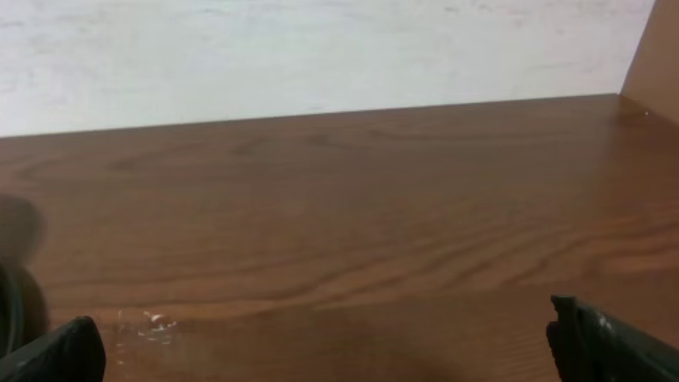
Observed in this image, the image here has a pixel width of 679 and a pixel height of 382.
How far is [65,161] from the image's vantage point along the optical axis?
19.52 inches

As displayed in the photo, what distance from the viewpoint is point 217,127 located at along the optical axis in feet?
1.882

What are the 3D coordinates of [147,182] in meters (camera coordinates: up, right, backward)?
(0.009, -0.199, -0.460)

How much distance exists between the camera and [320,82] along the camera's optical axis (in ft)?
1.922

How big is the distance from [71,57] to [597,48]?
67.8cm

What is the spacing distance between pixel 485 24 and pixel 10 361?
61.5cm

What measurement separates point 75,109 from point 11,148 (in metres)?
0.085

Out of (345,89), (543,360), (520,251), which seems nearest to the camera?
(543,360)

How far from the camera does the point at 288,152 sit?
516mm

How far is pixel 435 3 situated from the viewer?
559 millimetres

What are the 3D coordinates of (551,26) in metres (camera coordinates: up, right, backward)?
(0.216, 0.276, -0.604)

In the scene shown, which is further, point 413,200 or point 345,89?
point 345,89

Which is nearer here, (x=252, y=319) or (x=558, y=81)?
(x=252, y=319)

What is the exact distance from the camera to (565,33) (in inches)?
24.10

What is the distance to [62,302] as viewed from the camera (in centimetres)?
32.1

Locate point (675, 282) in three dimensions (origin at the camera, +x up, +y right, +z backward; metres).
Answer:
(-0.067, 0.248, -0.351)

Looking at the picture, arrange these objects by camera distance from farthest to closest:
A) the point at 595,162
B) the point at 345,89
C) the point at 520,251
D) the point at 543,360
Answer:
the point at 345,89 → the point at 595,162 → the point at 520,251 → the point at 543,360

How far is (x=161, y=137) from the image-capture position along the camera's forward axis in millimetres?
549

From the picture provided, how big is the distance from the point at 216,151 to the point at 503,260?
32.5cm

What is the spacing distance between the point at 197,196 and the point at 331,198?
0.427 feet

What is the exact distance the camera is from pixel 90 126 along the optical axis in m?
0.559

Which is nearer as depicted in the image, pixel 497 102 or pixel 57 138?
pixel 57 138

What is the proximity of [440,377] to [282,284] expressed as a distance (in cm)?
12.8
